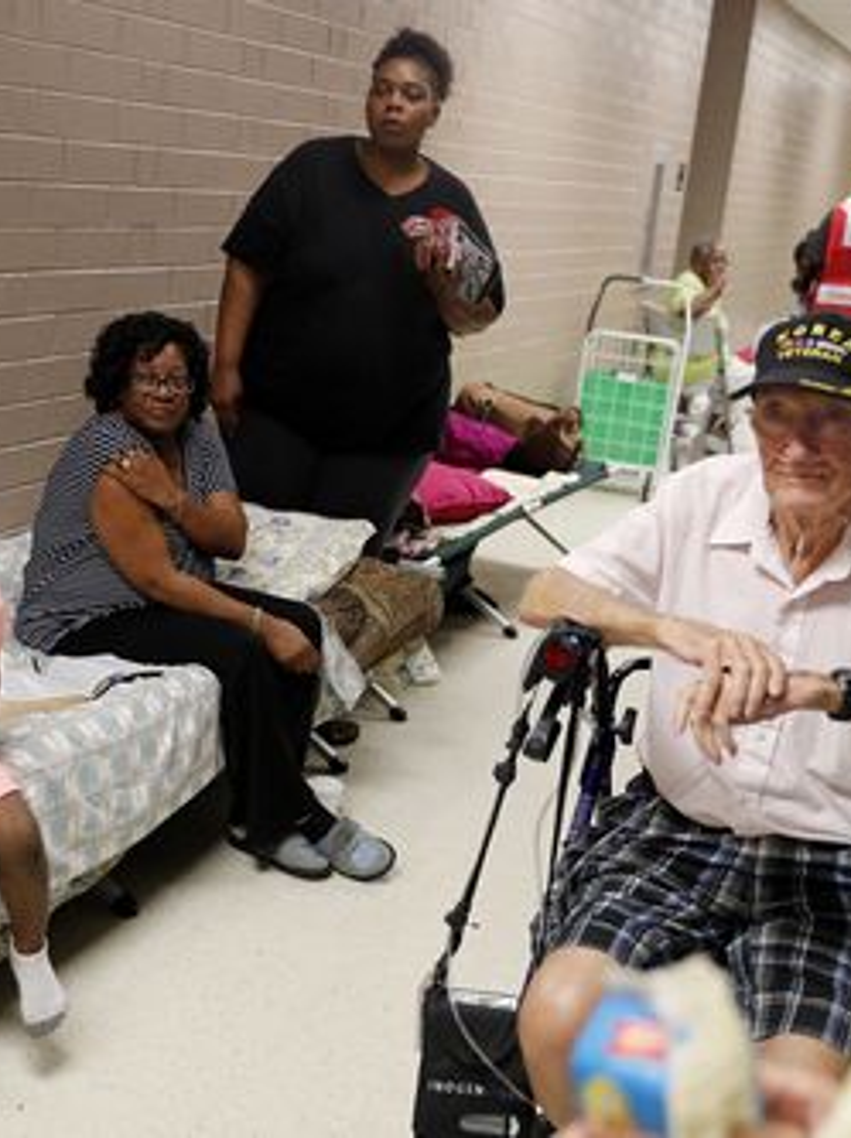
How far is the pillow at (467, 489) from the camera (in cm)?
467.6
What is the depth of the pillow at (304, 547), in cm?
365.8
